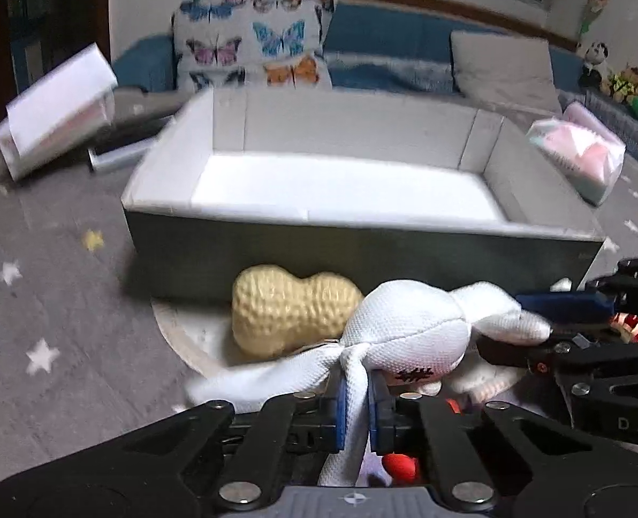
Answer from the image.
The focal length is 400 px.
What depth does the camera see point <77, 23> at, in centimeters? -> I'd say 241.5 centimeters.
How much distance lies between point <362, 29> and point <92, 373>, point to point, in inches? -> Somewhere around 75.1 inches.
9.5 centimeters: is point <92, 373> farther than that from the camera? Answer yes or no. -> yes
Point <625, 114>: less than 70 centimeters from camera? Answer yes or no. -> no
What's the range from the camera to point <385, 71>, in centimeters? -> 174.0 centimeters from the camera.
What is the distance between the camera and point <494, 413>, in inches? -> 3.3 inches, roughly.
